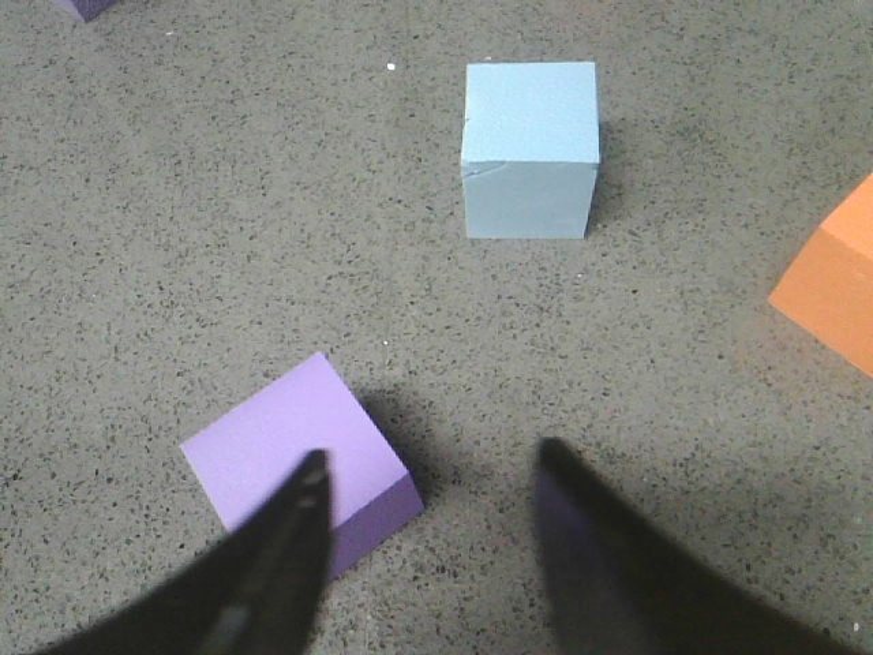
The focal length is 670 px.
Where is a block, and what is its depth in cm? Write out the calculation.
Position in the image: (532, 139)
Edges: (530, 63), (530, 238)
Apparent size = 238 - 63 = 175 px
Actual size ≈ 8.3 cm
Distance = focal length · actual size / apparent size = 670 · 8.3 / 175 = 31.8 cm
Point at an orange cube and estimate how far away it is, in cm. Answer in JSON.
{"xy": [823, 292], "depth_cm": 28.6}
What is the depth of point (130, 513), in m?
0.294
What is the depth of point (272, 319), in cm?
33.3
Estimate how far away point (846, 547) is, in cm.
26.6
